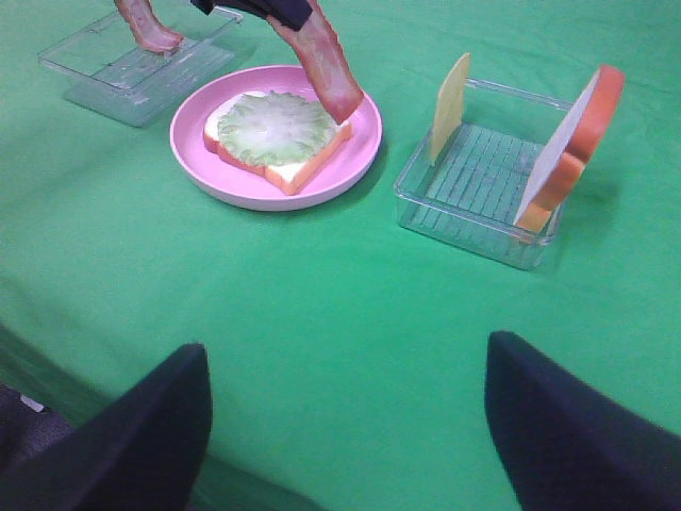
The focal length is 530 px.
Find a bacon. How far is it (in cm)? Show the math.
Position in the image: (317, 48)
Endpoints: (304, 69), (341, 45)
Apparent span = sqrt((341 - 304)^2 + (69 - 45)^2) = 44 px
Real span ≈ 3.6 cm
Depth = focal length * real span / apparent span = 530 * 3.6 / 44 = 43.4 cm
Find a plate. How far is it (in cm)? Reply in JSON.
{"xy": [230, 183], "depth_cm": 49.8}
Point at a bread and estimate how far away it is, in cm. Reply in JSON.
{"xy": [292, 176], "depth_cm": 48.4}
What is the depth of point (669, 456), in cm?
7.0
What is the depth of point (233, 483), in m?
0.360
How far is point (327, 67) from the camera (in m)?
0.446
